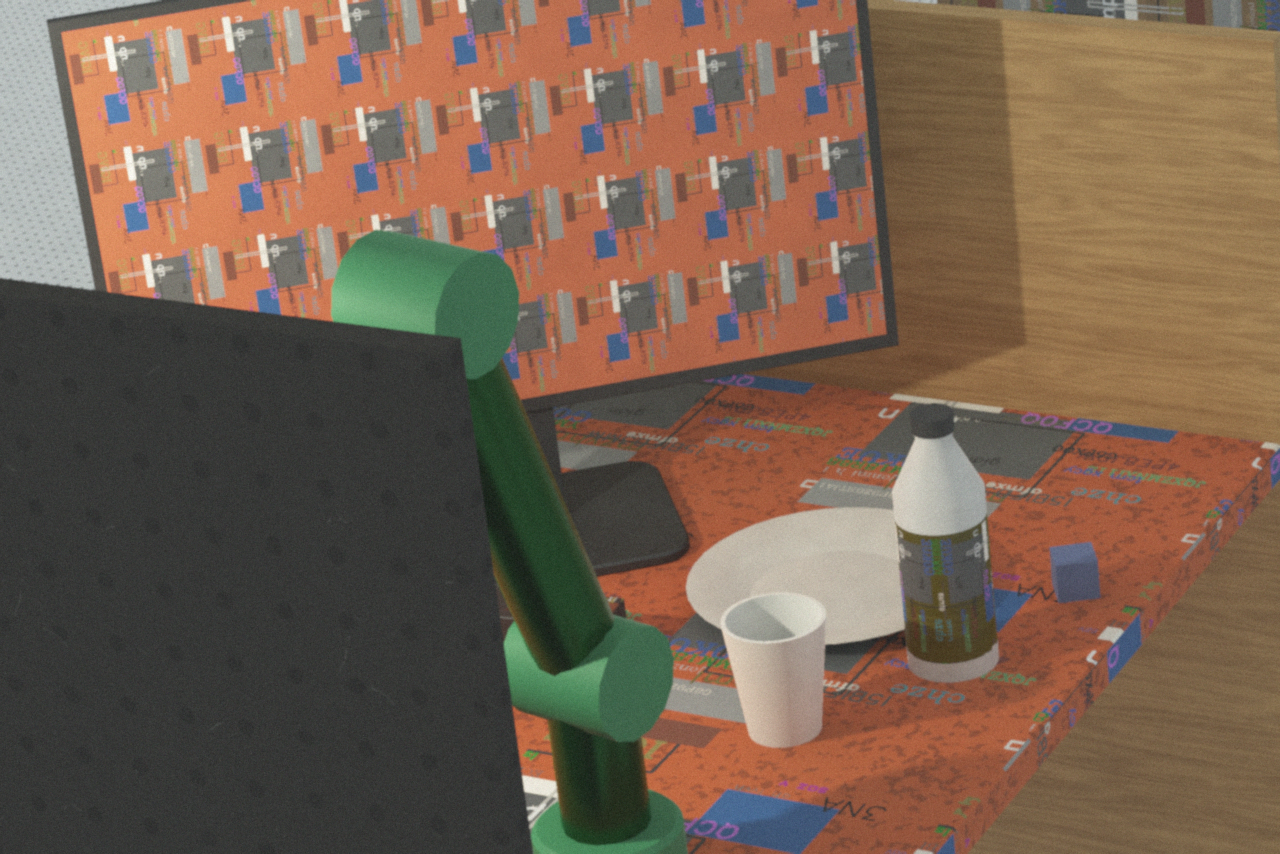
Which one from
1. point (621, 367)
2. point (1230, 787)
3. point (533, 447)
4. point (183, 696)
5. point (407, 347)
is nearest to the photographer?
point (407, 347)

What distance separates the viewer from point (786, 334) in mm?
3197

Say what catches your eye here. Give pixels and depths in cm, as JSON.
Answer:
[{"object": "cube", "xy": [1075, 572], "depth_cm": 303.6}, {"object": "monitor", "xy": [524, 149], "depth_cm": 309.6}]

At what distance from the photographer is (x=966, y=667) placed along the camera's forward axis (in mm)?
2954

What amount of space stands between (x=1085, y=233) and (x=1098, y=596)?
334 mm

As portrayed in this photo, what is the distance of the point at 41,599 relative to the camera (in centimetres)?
233.8

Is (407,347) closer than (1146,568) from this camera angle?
Yes

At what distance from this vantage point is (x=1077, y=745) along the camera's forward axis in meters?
3.457

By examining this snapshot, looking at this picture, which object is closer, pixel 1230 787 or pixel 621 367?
pixel 621 367

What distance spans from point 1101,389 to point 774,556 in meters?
0.326

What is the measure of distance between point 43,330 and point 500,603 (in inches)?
33.76

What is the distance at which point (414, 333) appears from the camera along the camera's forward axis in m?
2.148

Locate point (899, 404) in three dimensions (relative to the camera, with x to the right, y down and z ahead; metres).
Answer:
(0.208, -0.018, 3.375)

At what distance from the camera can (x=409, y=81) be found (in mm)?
3058

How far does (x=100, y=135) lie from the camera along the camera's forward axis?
3032 millimetres

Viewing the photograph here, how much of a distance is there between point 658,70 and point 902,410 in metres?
0.418

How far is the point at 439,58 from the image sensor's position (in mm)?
3055

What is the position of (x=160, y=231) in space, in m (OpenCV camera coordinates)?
(-0.349, -0.142, 3.070)
